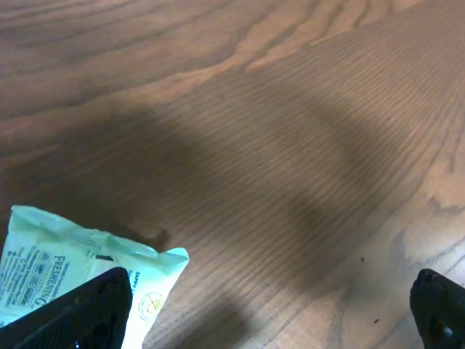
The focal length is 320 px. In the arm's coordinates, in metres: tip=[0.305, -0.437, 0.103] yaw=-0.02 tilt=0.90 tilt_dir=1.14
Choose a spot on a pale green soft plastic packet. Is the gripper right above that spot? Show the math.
Pale green soft plastic packet: at (57, 252)
Spot straight below the gripper: (187, 286)
Error right in the image ≈ -0.064 m
Error up in the image ≈ 0.013 m
Image right, in the arm's axes = (cos(yaw), sin(yaw)) = (cos(-0.02), sin(-0.02)) = (1.000, -0.020)
Image up, in the arm's axes = (-sin(yaw), cos(yaw)) = (0.020, 1.000)
Move = error right × image right + error up × image up = -0.064 × (1.000, -0.020) + 0.013 × (0.020, 1.000) = (-0.064, 0.014) m
Target = tip + move = (0.305, -0.437) + (-0.064, 0.014) = (0.241, -0.423) m
Length of the move = √((-0.064)² + 0.014²) = 0.066 m
Lined up (within 0.02 m)? 0.066 ≥ 0.02, so no
